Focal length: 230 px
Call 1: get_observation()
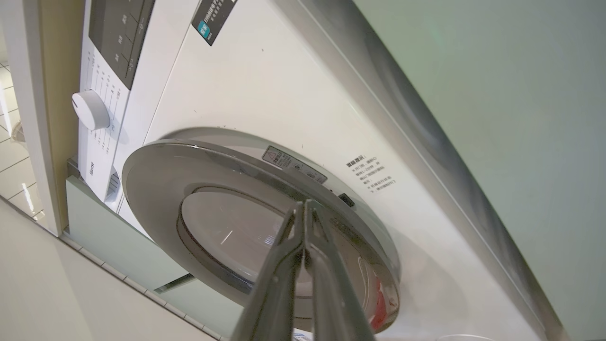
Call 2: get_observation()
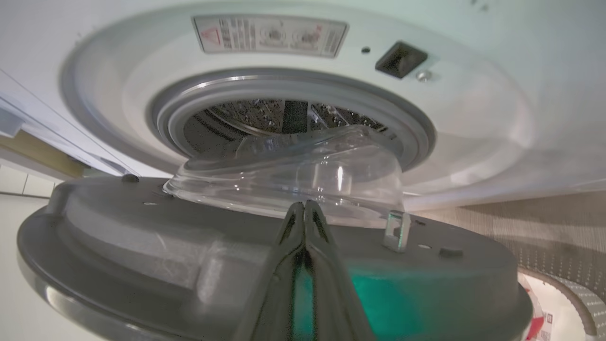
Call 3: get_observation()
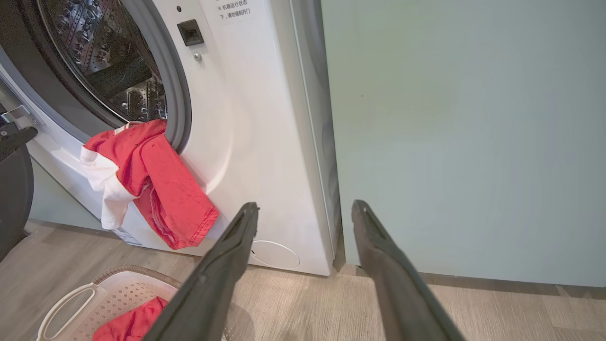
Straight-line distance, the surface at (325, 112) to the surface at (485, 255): 0.321 m.
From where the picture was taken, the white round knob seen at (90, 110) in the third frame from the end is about 0.304 m away.
